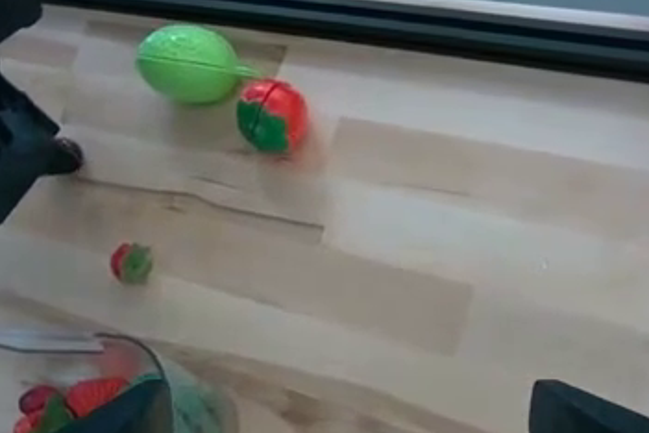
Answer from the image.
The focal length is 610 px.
Q1. The small red toy strawberry @ (132, 261), left of the hand or right of it?
A1. left

Q2. The red fruit @ (32, 400), left of the hand or right of it?
A2. left

Q3. The green lime-like fruit @ (189, 65), left of the hand or right of it?
A3. left

